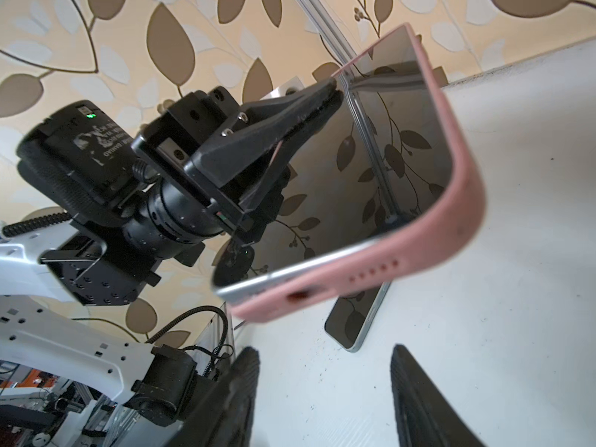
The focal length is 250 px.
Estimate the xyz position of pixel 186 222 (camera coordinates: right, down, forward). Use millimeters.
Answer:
(-84, -1, 203)

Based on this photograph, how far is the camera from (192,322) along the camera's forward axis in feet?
2.46

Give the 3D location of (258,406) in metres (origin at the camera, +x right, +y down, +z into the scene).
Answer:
(-0.056, 0.257, 0.391)

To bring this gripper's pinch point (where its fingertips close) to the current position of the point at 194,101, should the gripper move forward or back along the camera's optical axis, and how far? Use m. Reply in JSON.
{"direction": "forward", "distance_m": 0.082}

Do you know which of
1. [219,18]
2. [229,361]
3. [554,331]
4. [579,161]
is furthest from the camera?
[219,18]

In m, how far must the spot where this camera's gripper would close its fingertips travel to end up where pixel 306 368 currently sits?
0.30

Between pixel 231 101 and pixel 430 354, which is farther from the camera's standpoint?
pixel 430 354

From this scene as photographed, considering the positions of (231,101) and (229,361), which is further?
(229,361)

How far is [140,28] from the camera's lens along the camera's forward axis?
0.58 meters

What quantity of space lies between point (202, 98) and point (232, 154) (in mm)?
58

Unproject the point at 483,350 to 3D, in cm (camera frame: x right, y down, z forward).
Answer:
(16.2, 10.4, 20.5)

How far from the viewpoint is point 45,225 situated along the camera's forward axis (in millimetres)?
273

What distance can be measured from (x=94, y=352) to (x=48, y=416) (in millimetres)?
1051

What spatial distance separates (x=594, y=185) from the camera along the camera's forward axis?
0.20m

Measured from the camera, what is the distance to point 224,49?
0.63 metres

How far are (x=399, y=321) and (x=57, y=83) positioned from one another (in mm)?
767

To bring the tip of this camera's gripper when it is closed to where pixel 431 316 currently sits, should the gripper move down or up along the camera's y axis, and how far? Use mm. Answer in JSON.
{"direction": "down", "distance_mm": 45}

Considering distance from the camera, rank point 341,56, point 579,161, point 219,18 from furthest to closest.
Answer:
point 341,56
point 219,18
point 579,161

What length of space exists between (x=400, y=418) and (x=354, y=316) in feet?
0.85

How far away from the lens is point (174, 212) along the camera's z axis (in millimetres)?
201

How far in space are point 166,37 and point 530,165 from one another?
73.7cm

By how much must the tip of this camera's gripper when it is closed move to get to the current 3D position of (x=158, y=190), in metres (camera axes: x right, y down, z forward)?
(-0.114, -0.072, 0.107)

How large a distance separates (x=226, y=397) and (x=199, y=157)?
0.401 feet

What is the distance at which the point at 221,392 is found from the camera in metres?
0.07

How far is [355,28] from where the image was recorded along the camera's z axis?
62.0 centimetres

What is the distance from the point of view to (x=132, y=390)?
0.39 meters

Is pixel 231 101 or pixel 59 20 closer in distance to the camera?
pixel 231 101
